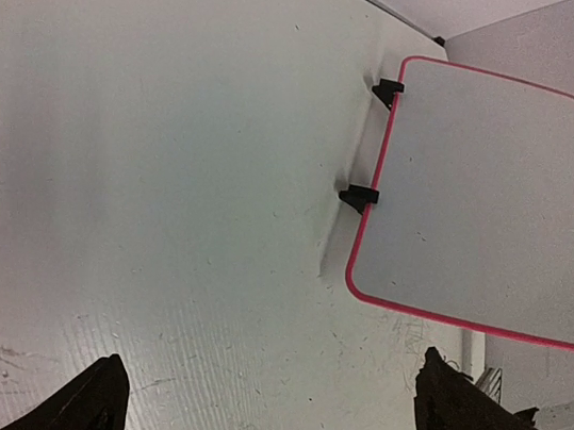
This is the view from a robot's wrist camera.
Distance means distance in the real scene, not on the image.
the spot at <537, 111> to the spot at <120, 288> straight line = 48.7 centimeters
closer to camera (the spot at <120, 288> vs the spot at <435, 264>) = the spot at <120, 288>
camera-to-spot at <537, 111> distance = 37.2 centimeters
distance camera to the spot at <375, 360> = 39.3 centimeters
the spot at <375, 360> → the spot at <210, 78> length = 34.6 centimeters
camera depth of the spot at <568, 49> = 50.7 centimeters
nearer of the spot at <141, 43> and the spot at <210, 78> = the spot at <141, 43>
